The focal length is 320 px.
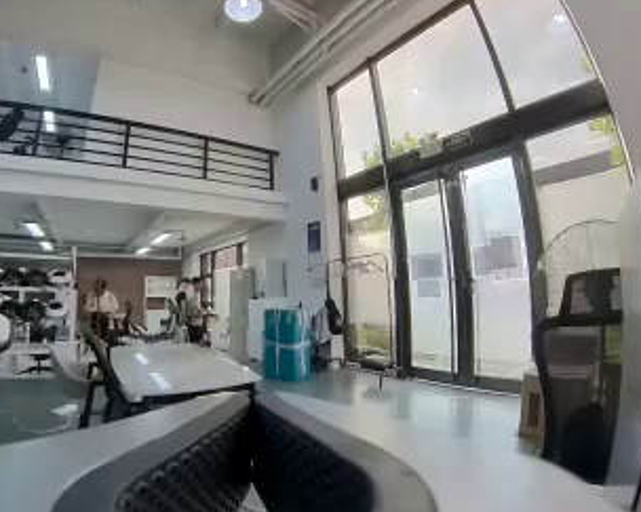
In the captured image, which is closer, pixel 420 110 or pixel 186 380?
pixel 186 380

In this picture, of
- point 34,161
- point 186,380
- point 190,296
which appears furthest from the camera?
point 190,296

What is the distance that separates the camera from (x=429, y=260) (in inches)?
146.93

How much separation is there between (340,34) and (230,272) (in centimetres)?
434.6

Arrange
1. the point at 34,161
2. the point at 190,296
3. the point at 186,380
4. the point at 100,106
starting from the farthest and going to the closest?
1. the point at 190,296
2. the point at 100,106
3. the point at 34,161
4. the point at 186,380

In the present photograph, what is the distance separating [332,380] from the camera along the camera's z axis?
12.705 feet

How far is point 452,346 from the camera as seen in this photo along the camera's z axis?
3.435m

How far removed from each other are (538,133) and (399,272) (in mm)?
2134

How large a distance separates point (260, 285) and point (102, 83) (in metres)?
4.256

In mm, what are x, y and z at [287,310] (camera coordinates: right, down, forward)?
(-393, 683, 3932)

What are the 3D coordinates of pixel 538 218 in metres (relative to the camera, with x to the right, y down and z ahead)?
(2.051, -0.330, 2.810)

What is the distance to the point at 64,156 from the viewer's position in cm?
351.9

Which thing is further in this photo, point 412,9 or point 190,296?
point 190,296

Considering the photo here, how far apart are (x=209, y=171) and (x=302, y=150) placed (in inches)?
61.05

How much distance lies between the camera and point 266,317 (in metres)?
4.066

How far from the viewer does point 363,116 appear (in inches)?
178.77

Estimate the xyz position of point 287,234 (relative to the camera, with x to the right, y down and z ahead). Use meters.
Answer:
(-0.535, -0.351, 5.292)

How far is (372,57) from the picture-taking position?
4.298 metres

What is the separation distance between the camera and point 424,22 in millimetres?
3588

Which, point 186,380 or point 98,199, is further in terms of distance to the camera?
point 98,199

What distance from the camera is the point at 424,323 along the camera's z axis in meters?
3.732

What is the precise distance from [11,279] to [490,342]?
5570 mm

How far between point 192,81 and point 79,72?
221.6 centimetres
